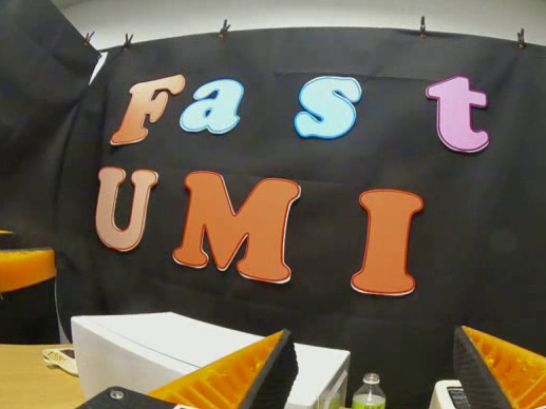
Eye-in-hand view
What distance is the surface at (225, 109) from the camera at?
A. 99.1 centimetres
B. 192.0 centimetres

A

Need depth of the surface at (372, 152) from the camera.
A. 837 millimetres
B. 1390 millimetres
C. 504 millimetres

A

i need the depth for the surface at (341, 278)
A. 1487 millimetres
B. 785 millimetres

B

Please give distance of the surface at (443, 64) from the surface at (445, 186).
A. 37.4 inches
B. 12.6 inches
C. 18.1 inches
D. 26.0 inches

C

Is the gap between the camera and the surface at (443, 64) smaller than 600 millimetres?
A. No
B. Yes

A

